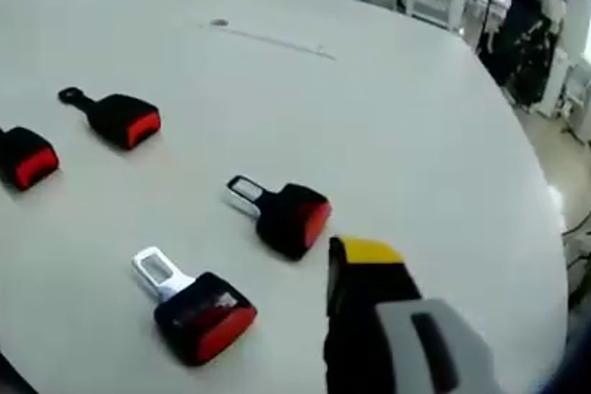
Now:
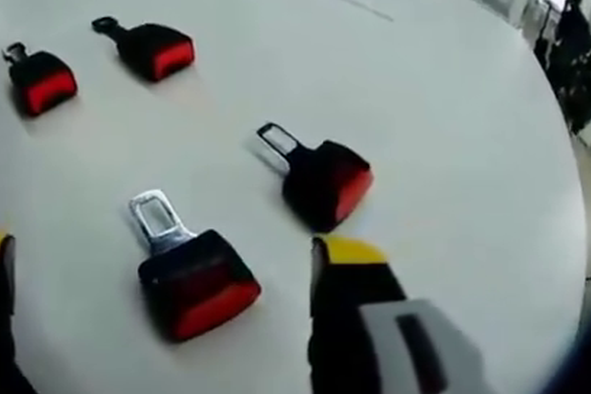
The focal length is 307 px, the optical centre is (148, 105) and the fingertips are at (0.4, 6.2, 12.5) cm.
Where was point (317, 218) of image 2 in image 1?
[290, 248]
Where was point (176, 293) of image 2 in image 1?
[190, 325]
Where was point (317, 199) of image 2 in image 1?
[287, 233]
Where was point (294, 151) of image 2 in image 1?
[261, 197]
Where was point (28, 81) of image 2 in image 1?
[12, 158]
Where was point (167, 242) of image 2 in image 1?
[171, 289]
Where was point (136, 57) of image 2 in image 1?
[108, 127]
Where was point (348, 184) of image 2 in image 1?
[311, 217]
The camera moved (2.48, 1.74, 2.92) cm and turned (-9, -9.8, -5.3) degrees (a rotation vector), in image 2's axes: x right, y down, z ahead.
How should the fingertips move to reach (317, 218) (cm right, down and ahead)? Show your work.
Match in image 1: (290, 248)
Lens distortion: too large to triangulate
Depth ≈ 15.1 cm
Right of the camera ≈ 9.9 cm
Down from the camera ≈ 6.6 cm
Offset = (right, down, depth) - fingertips = (9.9, 6.6, 15.1) - (0.4, 6.2, 12.5) = (9.5, 0.4, 2.6) cm
If I closed now, would that point be between the fingertips? no
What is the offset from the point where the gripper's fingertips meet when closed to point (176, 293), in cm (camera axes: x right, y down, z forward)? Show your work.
Match in image 1: (190, 325)
Lens distortion: significant, but it mostly cancels in the depth
Corrected for the turn = (190, 325) rotated by (9, 9.8, 5.3) degrees = (221, 269)
Parallax in x = 221 - 176 = 45 px
Pixels from centre = 221 - 148 = 73 px
Depth = (focal length × move right - pixels from centre × move ahead) / parallax = (307 × 2.48 - 73 × 2.92) / 45 = (761.36 - 213.16) / 45 = 548.2 / 45 = 12.2 cm
Right of the camera ≈ 1.3 cm
Down from the camera ≈ 8.6 cm
Offset = (right, down, depth) - fingertips = (1.3, 8.6, 12.2) - (0.4, 6.2, 12.5) = (0.9, 2.4, -0.3) cm
If I closed now, would that point be between the fingertips? no
